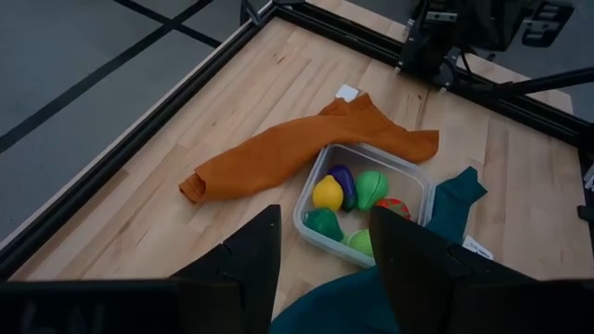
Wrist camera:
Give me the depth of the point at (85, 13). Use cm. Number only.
195.7

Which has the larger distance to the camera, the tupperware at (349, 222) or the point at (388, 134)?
point at (388, 134)

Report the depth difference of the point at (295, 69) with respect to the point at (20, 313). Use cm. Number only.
58.8

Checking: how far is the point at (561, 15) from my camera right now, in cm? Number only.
39.5

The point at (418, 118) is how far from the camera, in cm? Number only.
60.6

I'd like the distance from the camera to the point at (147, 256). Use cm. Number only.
37.9

